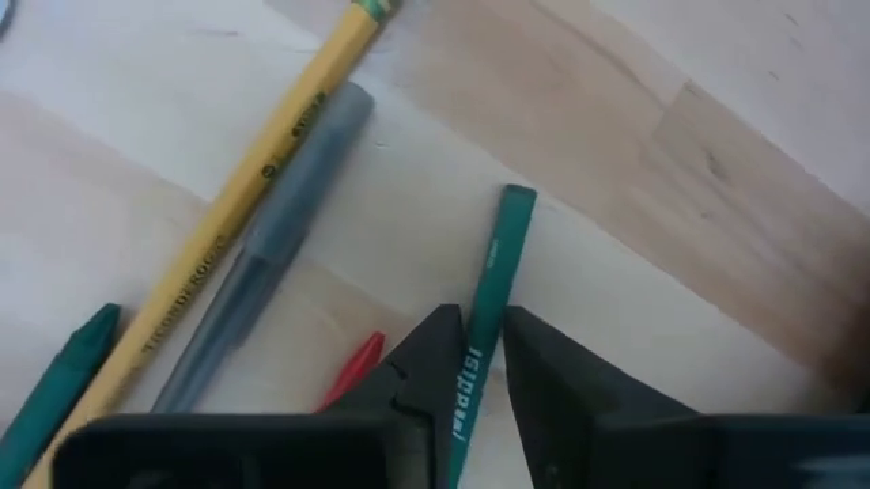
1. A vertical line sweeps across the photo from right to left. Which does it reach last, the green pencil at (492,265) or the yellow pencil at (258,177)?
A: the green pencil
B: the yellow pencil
B: the yellow pencil
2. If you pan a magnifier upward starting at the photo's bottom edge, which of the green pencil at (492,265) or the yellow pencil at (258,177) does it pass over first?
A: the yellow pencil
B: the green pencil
B: the green pencil
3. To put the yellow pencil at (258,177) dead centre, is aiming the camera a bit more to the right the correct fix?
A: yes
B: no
B: no
